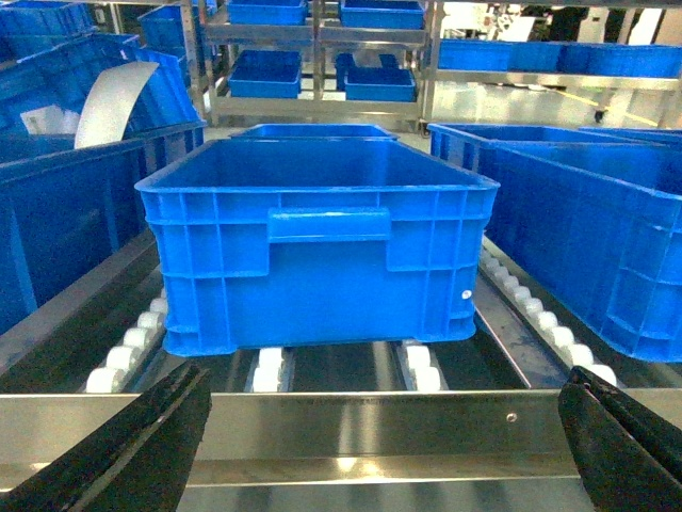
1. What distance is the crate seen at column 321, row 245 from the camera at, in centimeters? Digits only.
38.1
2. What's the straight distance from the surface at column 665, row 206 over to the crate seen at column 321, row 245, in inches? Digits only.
11.8
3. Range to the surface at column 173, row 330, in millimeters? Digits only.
394
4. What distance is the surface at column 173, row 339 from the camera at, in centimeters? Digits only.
40.2
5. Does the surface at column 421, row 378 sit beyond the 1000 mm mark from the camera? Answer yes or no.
No.
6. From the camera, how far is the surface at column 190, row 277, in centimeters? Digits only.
37.4
